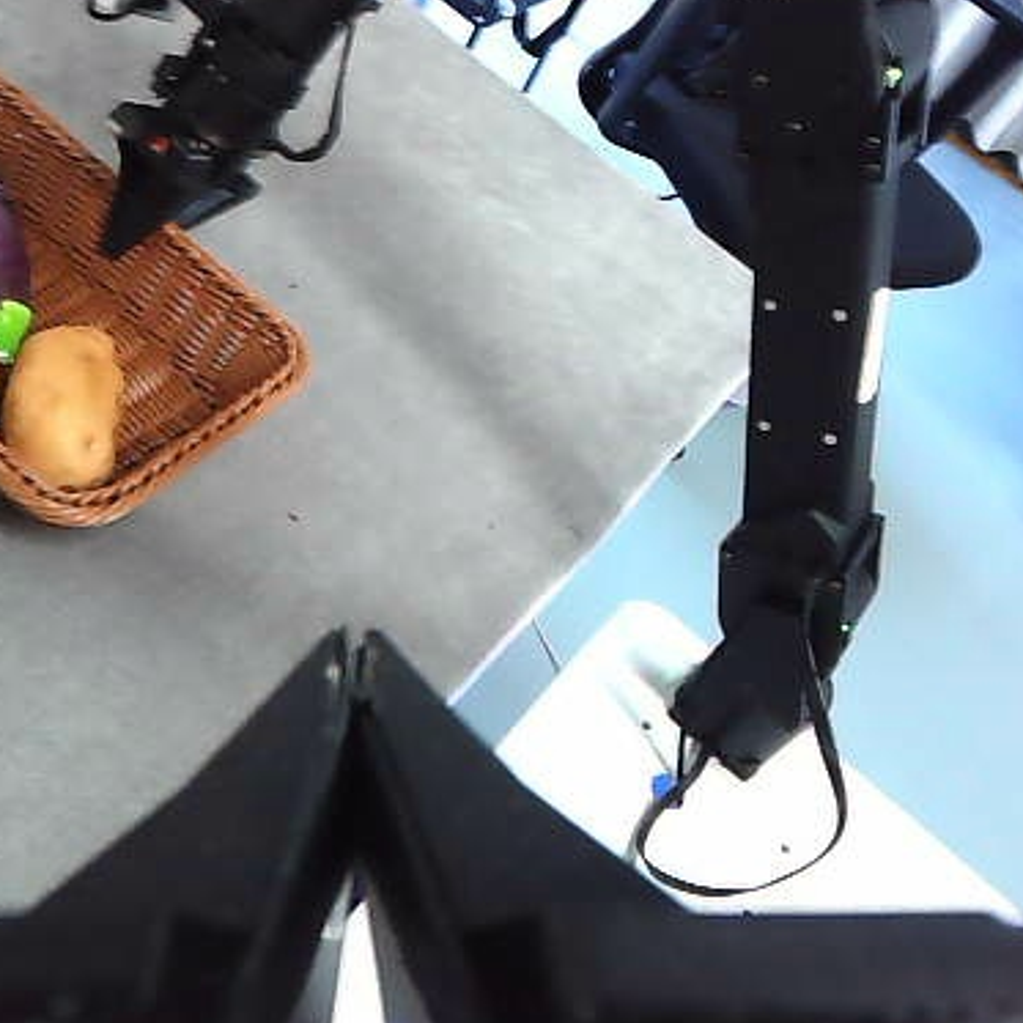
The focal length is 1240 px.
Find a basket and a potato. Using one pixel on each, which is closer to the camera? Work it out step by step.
Basket: pixel (212, 357), depth ~ 69.4 cm
Potato: pixel (61, 404), depth ~ 60.7 cm
Compare the depths: 60.7 < 69.4
Closer to the camera: potato
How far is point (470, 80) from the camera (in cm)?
102.1
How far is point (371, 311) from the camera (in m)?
0.803
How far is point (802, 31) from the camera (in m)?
0.452
